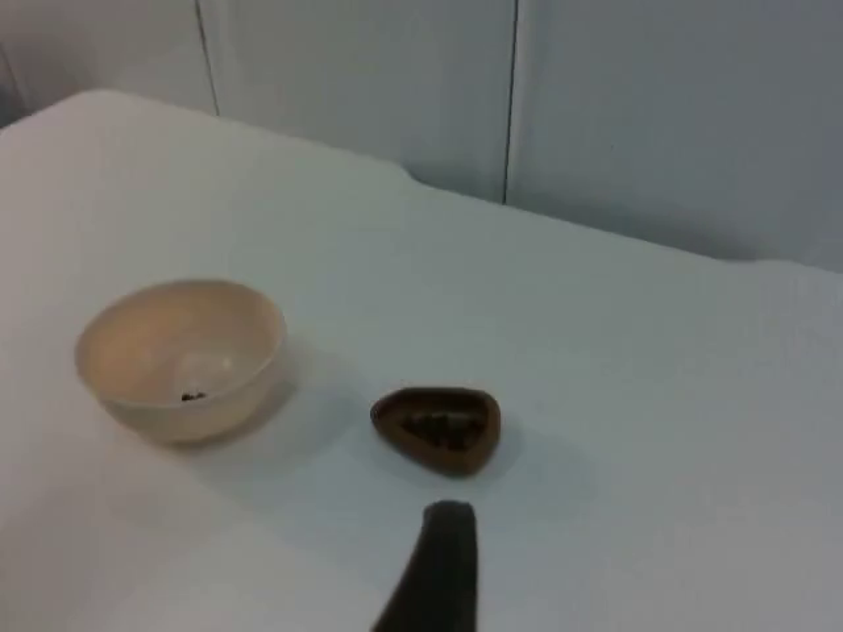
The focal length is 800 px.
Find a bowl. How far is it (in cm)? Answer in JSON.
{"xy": [179, 358], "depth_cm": 64.5}
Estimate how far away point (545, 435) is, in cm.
59.2
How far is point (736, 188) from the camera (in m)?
0.753
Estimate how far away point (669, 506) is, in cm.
54.0
